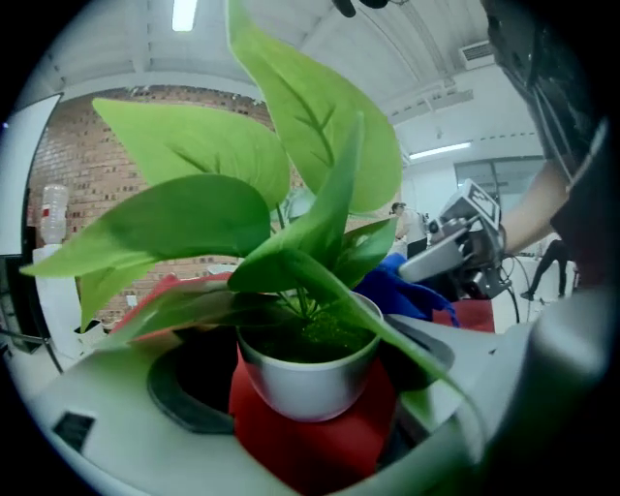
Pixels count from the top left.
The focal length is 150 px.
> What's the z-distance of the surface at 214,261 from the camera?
122.4 centimetres
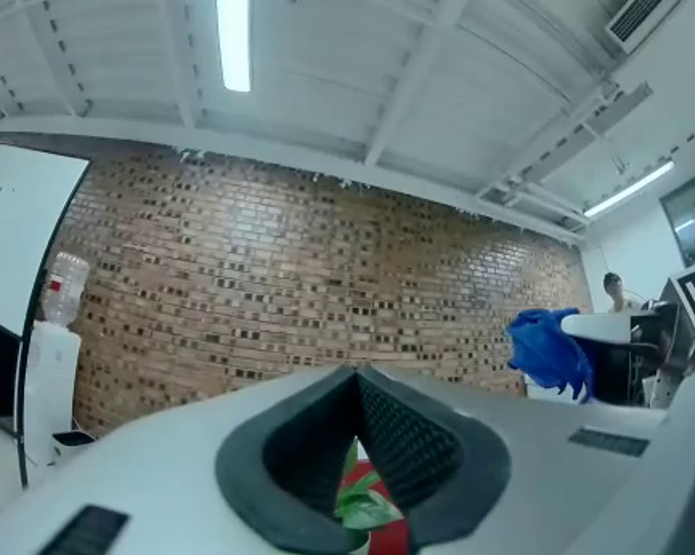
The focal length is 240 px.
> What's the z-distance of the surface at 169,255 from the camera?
159.0 centimetres
